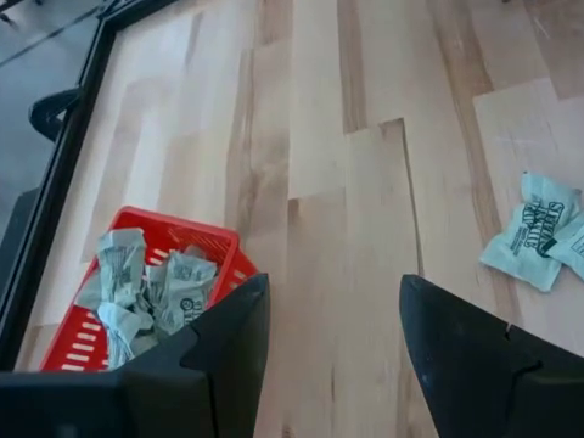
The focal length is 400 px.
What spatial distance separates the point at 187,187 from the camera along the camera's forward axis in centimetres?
33.9

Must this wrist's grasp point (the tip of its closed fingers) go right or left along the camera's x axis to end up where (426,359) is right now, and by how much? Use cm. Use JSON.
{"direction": "right", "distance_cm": 1.8}

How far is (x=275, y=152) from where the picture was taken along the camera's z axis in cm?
30.8

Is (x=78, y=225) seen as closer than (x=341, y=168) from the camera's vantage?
No

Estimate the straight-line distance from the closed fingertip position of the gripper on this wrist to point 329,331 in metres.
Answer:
0.129

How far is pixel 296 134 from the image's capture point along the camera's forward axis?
305 mm

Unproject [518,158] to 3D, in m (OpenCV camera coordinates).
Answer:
(0.128, -0.034, 0.218)

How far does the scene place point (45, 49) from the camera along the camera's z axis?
289.3 centimetres

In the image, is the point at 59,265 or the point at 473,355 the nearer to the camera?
the point at 473,355

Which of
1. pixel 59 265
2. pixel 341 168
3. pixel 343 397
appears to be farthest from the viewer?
pixel 59 265

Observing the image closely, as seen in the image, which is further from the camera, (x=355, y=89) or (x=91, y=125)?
(x=91, y=125)

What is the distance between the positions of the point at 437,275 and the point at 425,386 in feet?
0.438

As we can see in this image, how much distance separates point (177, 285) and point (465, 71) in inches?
9.09

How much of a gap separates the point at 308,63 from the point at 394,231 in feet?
0.574

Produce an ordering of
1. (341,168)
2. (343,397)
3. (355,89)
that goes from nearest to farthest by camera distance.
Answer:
(343,397)
(341,168)
(355,89)

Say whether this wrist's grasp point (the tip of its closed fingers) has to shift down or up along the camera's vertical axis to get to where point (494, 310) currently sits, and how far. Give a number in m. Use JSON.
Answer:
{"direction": "down", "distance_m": 0.026}

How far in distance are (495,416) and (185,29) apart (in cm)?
48.3

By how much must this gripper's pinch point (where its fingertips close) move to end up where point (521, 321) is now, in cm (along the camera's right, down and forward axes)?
(9.8, 3.0, 7.7)

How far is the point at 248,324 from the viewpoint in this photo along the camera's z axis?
3.05 inches

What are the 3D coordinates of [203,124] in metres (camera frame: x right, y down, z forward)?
(-0.081, -0.086, 0.364)

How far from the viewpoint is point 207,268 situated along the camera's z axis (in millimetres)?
247

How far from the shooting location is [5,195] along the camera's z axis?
7.416 feet

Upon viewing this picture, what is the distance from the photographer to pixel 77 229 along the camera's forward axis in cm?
39.0

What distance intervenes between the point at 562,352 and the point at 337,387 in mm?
168

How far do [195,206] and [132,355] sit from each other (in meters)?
0.131

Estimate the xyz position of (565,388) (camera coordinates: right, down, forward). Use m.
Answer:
(0.034, 0.021, 0.048)

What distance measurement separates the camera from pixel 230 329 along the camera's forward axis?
7.2cm
